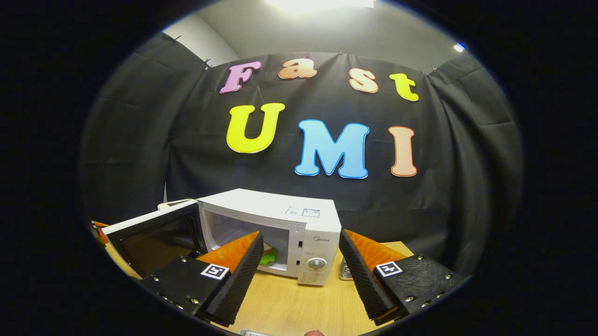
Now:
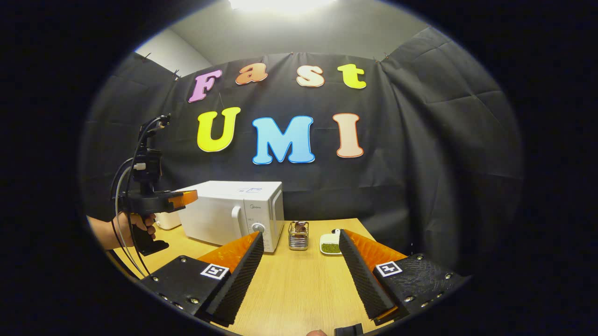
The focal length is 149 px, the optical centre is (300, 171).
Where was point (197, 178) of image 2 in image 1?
[222, 182]
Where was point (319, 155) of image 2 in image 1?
[372, 170]
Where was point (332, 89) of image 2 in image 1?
[386, 98]
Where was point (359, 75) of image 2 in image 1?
[411, 87]
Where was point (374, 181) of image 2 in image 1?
[423, 204]
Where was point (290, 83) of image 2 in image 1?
[342, 85]
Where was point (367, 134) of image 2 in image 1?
[421, 151]
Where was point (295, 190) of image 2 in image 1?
[343, 209]
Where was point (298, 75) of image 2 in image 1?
[351, 77]
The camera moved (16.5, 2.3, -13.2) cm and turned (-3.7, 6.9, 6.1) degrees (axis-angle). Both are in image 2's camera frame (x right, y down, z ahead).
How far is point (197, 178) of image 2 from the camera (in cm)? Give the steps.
Match in image 1: (222, 182)
Lens distortion: too large to triangulate
Estimated depth ≈ 82.2 cm
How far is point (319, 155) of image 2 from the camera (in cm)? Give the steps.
Match in image 1: (372, 170)
Lens distortion: too large to triangulate
Estimated depth ≈ 83.1 cm
